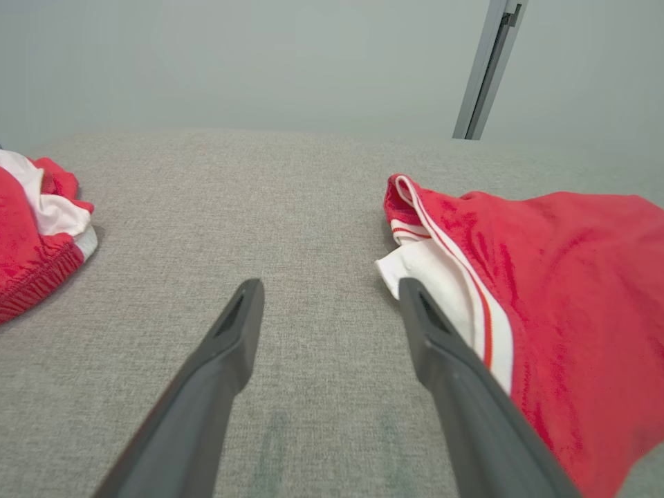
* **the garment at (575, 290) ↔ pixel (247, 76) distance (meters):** 0.635
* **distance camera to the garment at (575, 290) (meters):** 0.173
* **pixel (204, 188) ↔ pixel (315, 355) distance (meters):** 0.180
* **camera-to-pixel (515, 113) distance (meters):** 0.700
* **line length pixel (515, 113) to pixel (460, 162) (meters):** 0.472
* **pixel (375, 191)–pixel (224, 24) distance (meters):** 0.494
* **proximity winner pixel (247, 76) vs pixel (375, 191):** pixel (375, 191)
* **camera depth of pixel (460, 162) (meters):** 0.349
